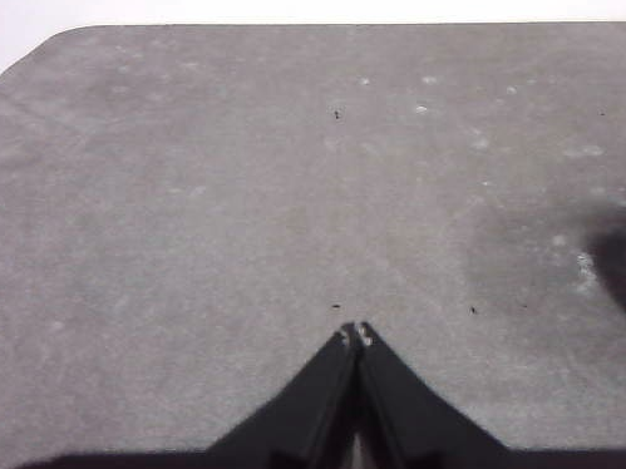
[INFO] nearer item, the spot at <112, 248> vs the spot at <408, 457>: The spot at <408, 457>
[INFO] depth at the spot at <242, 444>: 8.2 cm
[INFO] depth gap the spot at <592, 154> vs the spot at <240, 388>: 16.9 cm
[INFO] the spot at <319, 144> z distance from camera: 46.4 cm
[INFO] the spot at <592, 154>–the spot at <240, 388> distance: 33.2 cm
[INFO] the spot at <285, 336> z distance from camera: 29.1 cm
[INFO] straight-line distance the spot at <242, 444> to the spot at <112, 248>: 29.8 cm
